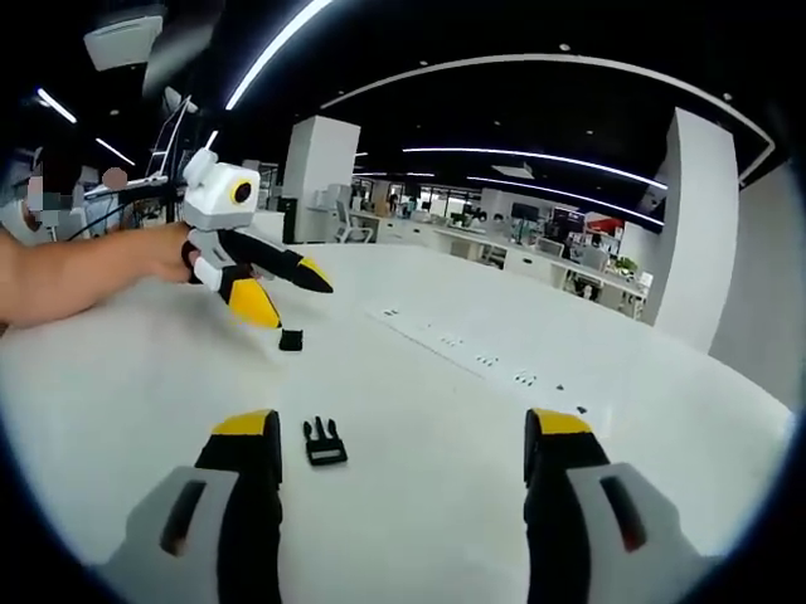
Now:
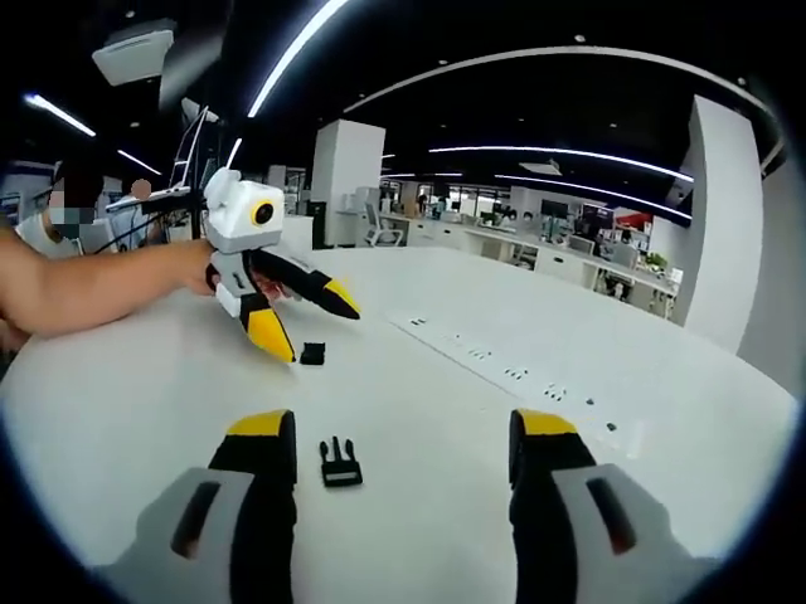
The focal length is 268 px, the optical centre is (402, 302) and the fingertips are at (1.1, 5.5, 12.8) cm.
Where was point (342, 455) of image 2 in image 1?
[326, 434]
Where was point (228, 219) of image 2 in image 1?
[208, 197]
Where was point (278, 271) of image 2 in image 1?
[251, 252]
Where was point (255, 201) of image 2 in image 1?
[234, 181]
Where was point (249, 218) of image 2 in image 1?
[229, 196]
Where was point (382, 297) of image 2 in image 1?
[355, 289]
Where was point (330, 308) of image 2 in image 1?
[304, 285]
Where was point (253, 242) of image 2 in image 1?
[231, 220]
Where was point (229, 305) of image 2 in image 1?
[209, 278]
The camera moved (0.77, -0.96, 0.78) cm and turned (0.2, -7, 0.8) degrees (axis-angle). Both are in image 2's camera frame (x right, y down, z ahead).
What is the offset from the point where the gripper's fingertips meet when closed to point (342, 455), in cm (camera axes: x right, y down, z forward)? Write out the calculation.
Match in image 1: (326, 434)
Lens distortion: too large to triangulate
Depth by eye ≈ 13.0 cm
Right of the camera ≈ -3.4 cm
Down from the camera ≈ 8.6 cm
Offset = (right, down, depth) − fingertips = (-3.4, 8.6, 13.0) − (1.1, 5.5, 12.8) = (-4.5, 3.1, 0.2) cm
If I closed now, would that point be between the fingertips? no
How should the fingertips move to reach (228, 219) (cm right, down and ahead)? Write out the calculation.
Match in image 1: (208, 197)
Lens distortion: too large to triangulate
Depth by eye ≈ 20.7 cm
Right of the camera ≈ -16.5 cm
Down from the camera ≈ -7.9 cm
Offset = (right, down, depth) − fingertips = (-16.5, -7.9, 20.7) − (1.1, 5.5, 12.8) = (-17.6, -13.4, 7.9) cm
If I closed now, would that point be between the fingertips? no
